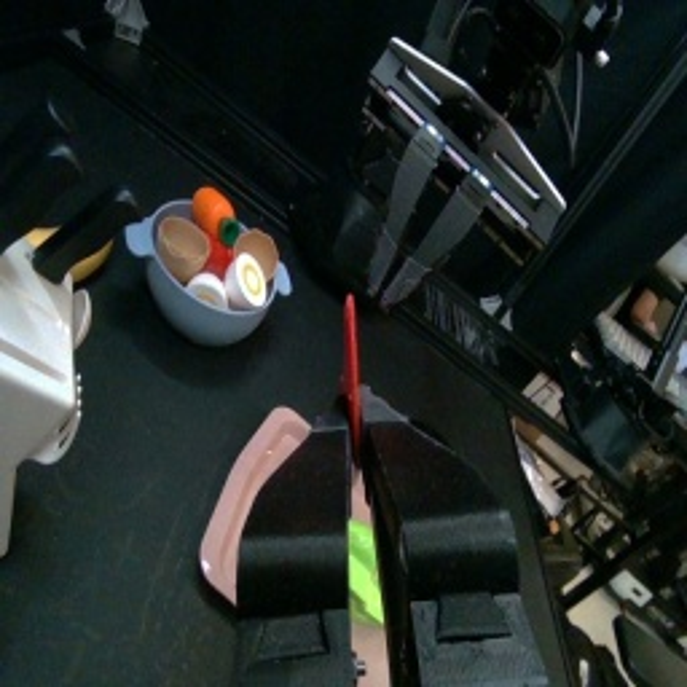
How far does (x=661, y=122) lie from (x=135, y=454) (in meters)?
0.956

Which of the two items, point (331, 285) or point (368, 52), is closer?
point (331, 285)

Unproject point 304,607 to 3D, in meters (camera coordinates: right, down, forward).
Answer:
(-0.007, 0.033, 0.070)

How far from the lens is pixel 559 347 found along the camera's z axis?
38.64 inches

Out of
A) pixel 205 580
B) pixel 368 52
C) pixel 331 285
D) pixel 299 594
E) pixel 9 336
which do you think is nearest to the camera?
pixel 299 594

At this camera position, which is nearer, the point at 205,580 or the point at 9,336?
the point at 9,336

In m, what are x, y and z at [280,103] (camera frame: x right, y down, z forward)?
(-0.134, -0.384, 0.882)

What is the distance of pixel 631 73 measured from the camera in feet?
2.468

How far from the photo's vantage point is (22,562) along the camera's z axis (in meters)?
0.255

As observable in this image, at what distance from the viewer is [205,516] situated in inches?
13.35

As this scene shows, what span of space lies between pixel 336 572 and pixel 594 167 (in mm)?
939

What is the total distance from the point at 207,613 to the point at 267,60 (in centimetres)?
80.4

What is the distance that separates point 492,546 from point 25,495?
317mm

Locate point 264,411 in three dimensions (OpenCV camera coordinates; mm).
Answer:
(-84, 52, 440)

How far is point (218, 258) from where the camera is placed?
431 millimetres

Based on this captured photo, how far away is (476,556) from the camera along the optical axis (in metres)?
0.072

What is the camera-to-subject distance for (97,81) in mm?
649

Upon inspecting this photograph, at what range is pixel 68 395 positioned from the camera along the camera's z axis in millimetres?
211

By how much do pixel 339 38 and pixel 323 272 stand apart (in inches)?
15.76

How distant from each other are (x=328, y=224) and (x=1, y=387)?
54.6 centimetres

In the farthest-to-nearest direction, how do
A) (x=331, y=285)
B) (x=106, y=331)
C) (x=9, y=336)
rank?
(x=331, y=285)
(x=106, y=331)
(x=9, y=336)

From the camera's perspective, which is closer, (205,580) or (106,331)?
(205,580)

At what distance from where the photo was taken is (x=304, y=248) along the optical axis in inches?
26.44
